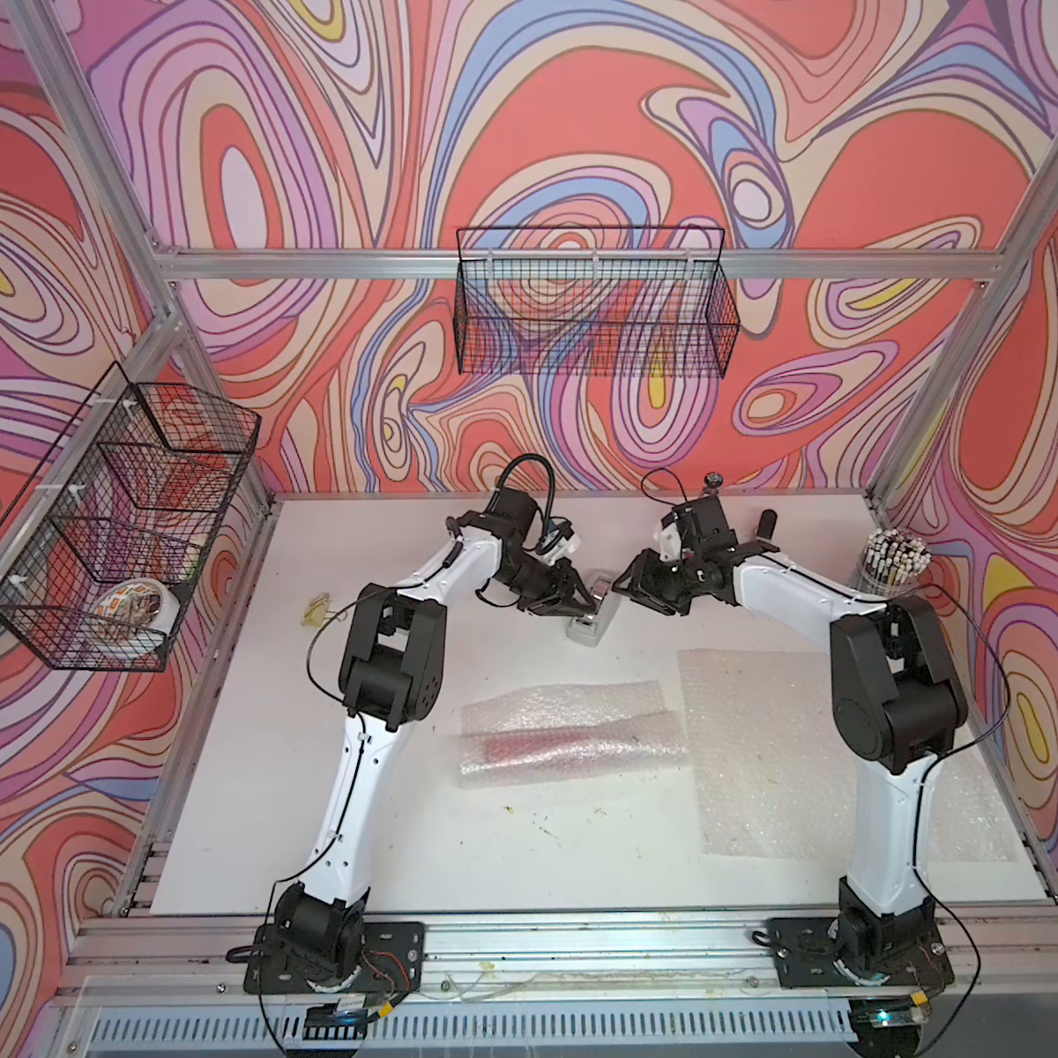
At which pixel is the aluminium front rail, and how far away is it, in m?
(696, 989), 0.734 m
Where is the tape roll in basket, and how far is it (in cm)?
(148, 602), 73.0 cm
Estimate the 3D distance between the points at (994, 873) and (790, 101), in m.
0.990
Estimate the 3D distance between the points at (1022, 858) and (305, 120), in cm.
129.0
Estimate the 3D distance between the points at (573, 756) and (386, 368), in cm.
67.8
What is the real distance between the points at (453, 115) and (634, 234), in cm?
28.0
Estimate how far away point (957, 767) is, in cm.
88.9
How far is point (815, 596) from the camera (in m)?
0.631
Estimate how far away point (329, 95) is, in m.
0.780
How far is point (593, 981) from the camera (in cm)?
74.1
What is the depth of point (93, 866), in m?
0.799
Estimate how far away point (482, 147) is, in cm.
82.4
